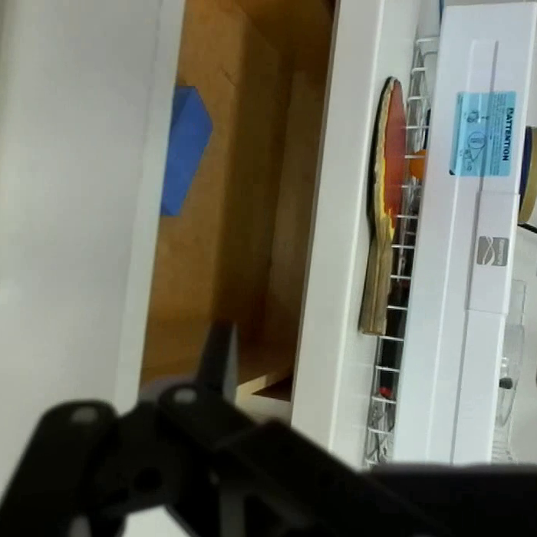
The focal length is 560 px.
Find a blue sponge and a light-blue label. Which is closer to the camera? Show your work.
Blue sponge: pixel (190, 129), depth ≈ 47.7 cm
Light-blue label: pixel (483, 110), depth ≈ 61.9 cm
Compare the depths: 47.7 < 61.9
Answer: blue sponge
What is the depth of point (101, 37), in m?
0.250
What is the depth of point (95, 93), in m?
0.250
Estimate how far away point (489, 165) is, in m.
0.610
